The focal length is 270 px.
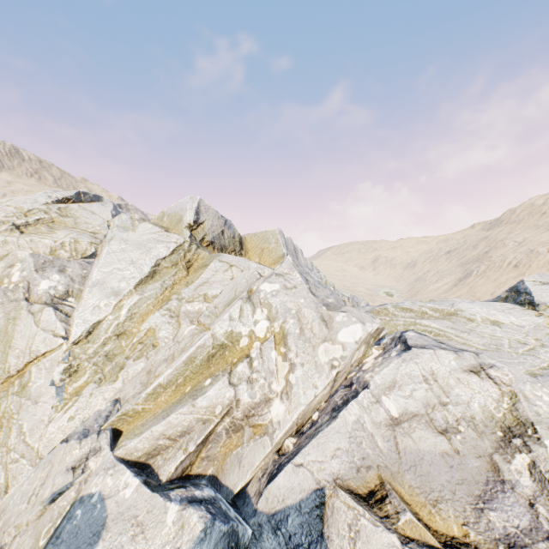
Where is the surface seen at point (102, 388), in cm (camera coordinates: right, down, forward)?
(-700, 463, 1118)

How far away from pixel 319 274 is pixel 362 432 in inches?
404

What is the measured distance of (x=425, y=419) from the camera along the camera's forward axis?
5.86 m

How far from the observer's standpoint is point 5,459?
10602 millimetres

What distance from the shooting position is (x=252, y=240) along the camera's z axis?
21.1 meters

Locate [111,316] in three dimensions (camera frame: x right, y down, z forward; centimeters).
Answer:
(-769, 196, 1292)

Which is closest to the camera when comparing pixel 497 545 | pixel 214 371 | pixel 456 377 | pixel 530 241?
pixel 497 545

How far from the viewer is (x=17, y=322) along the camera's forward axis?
13250mm

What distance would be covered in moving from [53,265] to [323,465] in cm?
1695

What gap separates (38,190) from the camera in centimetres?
5719

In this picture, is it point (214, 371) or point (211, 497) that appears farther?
point (214, 371)

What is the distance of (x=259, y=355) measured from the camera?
7734mm

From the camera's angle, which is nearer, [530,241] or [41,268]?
[41,268]

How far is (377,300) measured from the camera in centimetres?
6212

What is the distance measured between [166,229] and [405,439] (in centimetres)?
1602

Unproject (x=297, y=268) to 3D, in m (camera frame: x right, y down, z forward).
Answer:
(0.90, -0.22, 10.88)

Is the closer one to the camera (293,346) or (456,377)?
(456,377)

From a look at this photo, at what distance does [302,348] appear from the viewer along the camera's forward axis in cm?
758

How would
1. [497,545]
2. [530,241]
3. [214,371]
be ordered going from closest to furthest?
[497,545]
[214,371]
[530,241]

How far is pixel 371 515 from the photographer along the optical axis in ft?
15.7

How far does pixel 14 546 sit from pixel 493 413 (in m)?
11.3

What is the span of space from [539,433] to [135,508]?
308 inches

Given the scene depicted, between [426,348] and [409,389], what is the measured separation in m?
1.17
